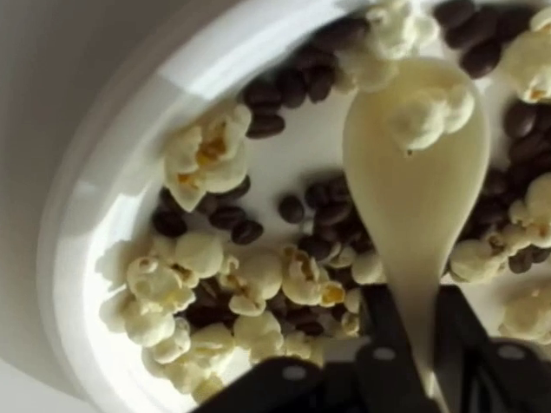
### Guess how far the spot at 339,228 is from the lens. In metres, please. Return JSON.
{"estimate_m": 0.19}

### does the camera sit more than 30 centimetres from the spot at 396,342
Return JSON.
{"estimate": false}

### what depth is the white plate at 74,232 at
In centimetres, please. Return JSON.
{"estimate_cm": 16}

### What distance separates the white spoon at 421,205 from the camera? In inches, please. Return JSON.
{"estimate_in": 6}

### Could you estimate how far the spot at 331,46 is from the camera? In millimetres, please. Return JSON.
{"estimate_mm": 154}

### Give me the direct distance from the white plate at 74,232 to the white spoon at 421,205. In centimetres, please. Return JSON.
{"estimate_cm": 9}

